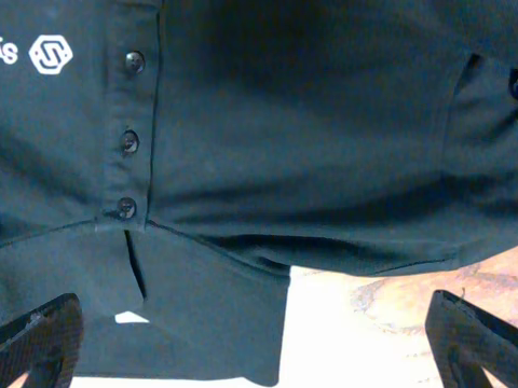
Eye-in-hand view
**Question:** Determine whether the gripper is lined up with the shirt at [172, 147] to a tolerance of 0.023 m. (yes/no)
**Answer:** No.

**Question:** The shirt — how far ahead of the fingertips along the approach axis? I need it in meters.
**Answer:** 0.131 m.

